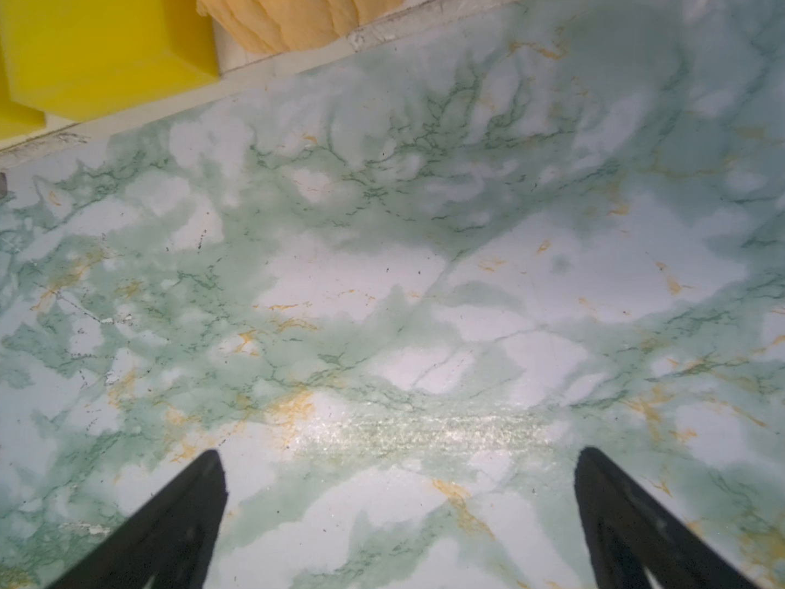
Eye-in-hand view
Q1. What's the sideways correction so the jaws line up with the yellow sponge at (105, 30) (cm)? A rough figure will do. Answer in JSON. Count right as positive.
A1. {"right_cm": -10}

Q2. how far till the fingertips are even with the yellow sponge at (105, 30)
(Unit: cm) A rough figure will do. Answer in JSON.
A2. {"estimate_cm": 9}

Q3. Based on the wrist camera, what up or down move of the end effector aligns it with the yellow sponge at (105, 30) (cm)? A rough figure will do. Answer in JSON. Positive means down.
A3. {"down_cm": -10}

